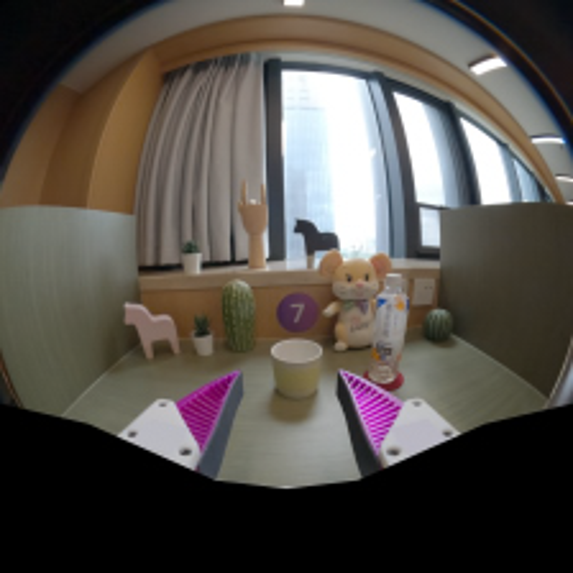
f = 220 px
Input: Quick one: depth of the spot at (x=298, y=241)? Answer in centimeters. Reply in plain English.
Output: I'd say 116.1 centimeters.
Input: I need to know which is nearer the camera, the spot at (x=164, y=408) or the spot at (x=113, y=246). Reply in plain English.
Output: The closer one is the spot at (x=164, y=408).
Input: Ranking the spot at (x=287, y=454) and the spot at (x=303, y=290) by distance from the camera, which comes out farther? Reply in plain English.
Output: The spot at (x=303, y=290), by depth.
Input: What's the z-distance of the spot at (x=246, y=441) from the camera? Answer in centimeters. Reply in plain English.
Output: About 27.0 centimeters from the camera.
